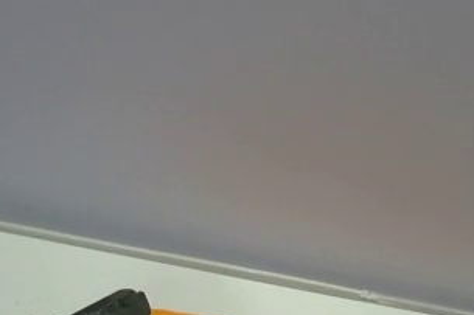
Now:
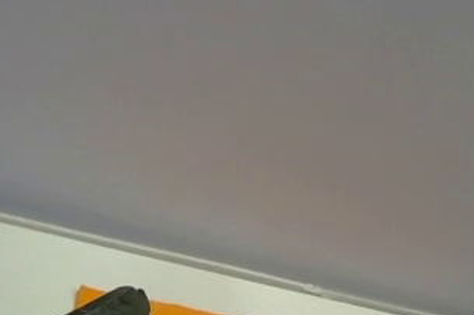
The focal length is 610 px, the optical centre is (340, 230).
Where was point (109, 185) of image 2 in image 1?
[157, 199]
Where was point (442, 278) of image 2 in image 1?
out of view
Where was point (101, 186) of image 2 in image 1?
[149, 201]
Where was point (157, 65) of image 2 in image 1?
[198, 76]
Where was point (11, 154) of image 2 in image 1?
[59, 173]
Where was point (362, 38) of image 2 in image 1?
[410, 33]
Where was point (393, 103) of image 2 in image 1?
[446, 100]
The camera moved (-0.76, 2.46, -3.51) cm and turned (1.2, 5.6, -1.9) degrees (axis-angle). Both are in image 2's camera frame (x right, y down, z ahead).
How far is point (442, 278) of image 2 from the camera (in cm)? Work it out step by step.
In image 1: out of view, so can't triangulate
Depth by eye: about 97.9 cm
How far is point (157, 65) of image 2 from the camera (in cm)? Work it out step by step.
In image 1: (198, 76)
Lens distortion: small
With the camera's turn undone = (198, 76) rotated by (-1.2, -5.6, 1.9) degrees = (140, 80)
Shift in x = 140 - 157 = -17 px
Pixels from centre = 140 - 340 = -200 px
Depth = (focal length * move right - pixels from centre * move ahead) / shift = (610 * (-0.76) - (-200) * (-3.51)) / (-17) = (-463.6 - 702) / (-17) = -1165.6 / (-17) = 68.6 cm
